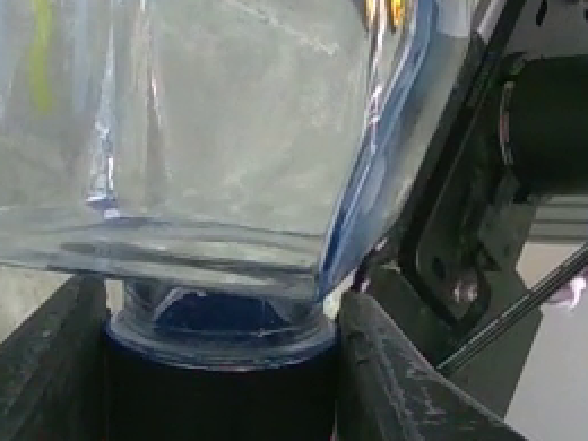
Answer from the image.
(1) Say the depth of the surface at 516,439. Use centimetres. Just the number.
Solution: 8.9
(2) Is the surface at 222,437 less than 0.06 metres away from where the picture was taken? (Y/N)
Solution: N
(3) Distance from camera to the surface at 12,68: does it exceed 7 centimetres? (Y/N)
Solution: Y
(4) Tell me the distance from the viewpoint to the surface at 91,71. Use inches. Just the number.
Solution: 4.9
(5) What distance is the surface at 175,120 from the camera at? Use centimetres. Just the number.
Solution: 12.4
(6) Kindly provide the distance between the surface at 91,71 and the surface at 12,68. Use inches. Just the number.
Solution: 0.4
